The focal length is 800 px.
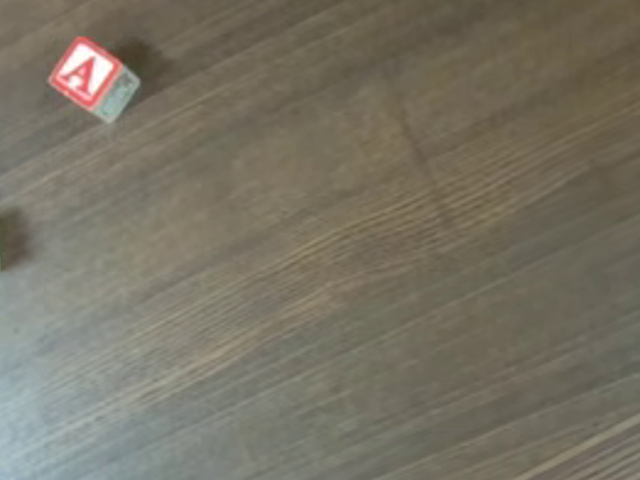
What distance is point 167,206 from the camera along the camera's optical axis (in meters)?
0.439

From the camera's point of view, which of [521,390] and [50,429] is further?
[50,429]

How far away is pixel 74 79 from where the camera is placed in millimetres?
420

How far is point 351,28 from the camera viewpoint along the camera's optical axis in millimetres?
437

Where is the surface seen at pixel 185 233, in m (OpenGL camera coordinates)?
(-0.073, 0.003, -0.436)

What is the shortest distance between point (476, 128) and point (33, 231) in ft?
0.820

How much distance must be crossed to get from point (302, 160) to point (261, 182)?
0.084ft

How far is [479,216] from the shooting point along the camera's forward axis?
0.418 meters

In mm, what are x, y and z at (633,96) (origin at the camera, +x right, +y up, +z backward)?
(166, 76, -415)

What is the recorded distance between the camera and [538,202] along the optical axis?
0.415 meters

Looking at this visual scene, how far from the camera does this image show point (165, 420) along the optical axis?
0.426 meters

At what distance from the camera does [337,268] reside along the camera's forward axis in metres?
0.424

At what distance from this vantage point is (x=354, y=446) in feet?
1.354

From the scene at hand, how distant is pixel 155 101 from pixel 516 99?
198 mm

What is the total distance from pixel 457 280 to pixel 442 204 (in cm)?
4.1

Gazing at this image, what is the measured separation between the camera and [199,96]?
1.455ft

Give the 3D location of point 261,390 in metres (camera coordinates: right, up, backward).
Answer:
(-0.031, -0.080, -0.422)

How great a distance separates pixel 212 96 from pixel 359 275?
0.421 feet

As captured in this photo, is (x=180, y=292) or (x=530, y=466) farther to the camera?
(x=180, y=292)

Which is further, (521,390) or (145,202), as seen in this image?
(145,202)

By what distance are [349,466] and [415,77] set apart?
0.210 metres
